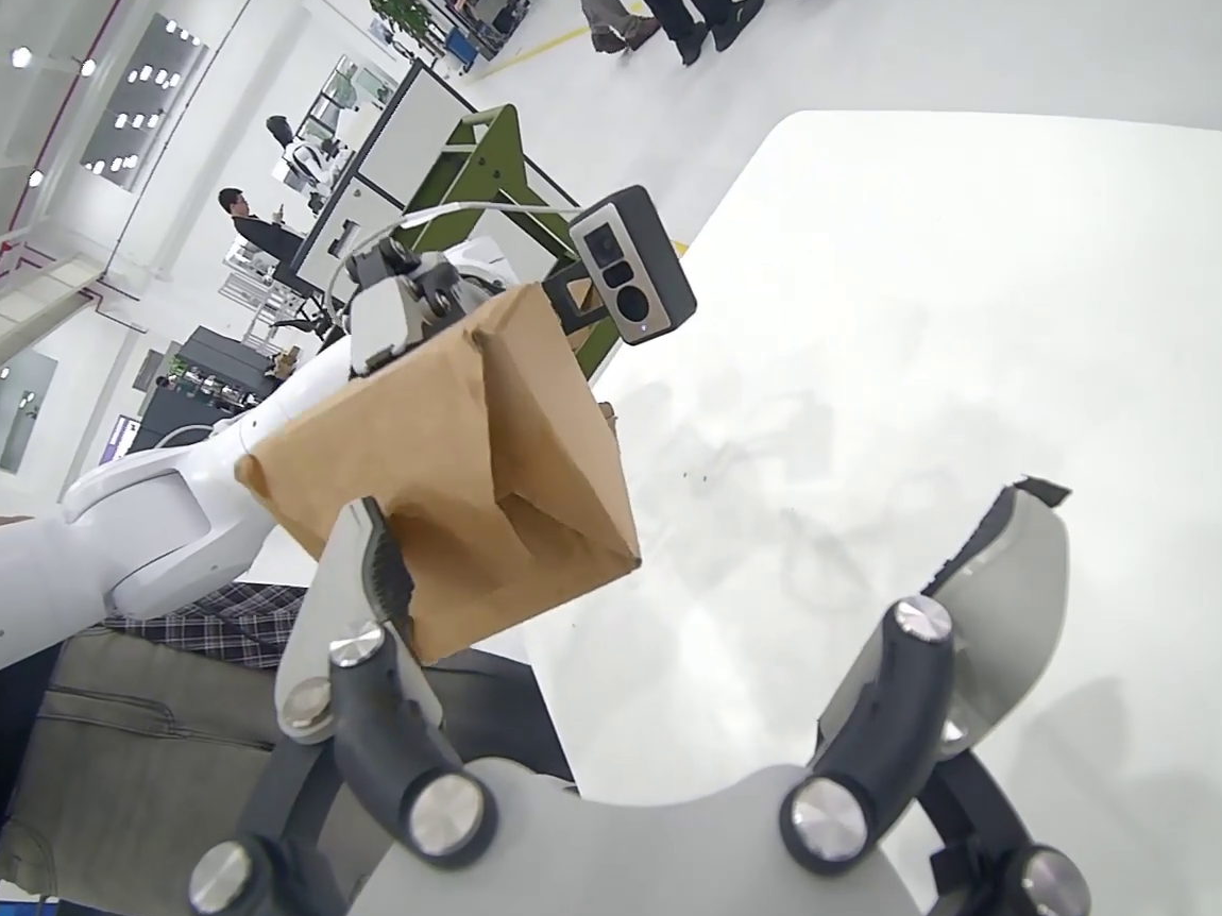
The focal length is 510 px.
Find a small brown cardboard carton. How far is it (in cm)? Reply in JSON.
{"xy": [485, 446], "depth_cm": 12.6}
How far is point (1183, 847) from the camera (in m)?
0.173
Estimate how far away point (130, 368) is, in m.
4.091
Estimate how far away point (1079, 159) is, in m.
0.303
